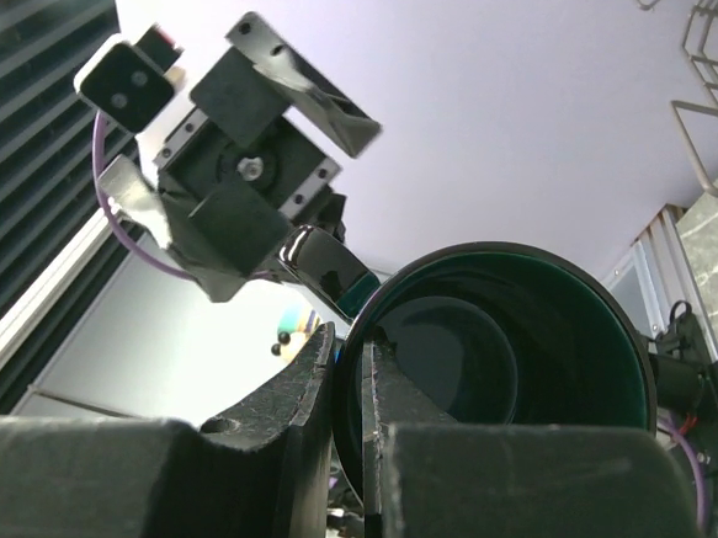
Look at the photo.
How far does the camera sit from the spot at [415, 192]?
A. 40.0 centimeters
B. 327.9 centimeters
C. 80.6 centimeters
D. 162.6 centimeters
C
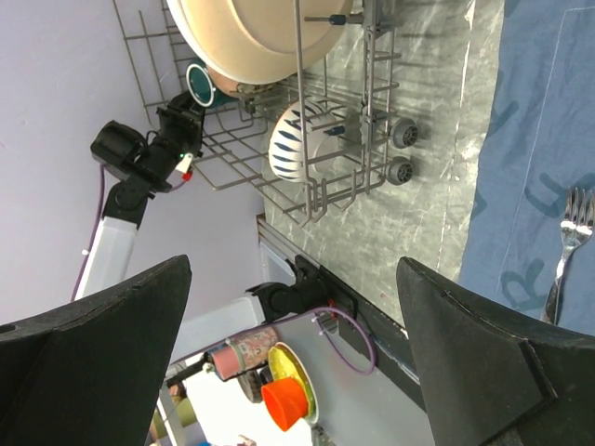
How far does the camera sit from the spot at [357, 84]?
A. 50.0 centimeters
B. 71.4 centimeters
A
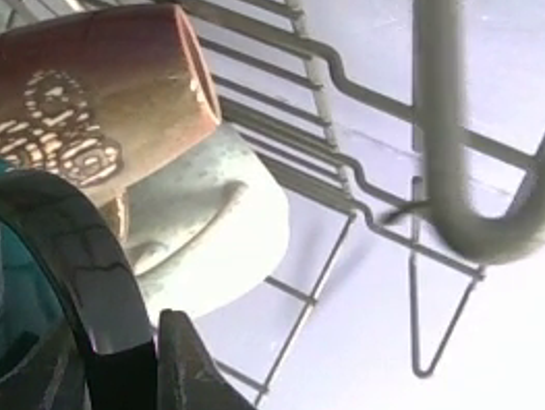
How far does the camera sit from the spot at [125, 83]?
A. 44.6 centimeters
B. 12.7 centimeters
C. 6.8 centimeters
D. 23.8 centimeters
D
